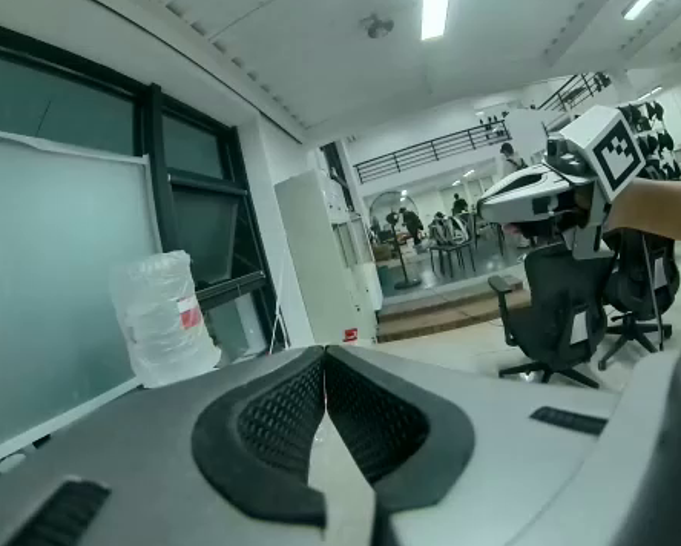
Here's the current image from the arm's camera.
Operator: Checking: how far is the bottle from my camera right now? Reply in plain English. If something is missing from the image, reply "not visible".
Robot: The bottle lies at roughly 0.57 m from the camera.
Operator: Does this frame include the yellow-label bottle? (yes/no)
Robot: No.
